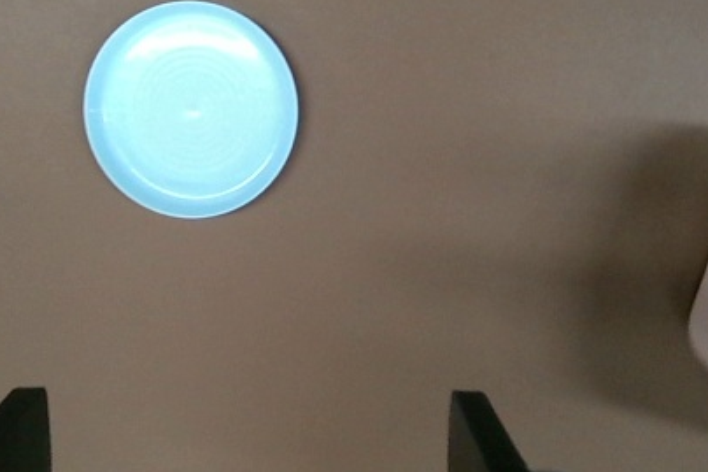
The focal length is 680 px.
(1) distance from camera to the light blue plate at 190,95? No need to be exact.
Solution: 0.59m
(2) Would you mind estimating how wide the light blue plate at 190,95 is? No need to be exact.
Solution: 0.18m
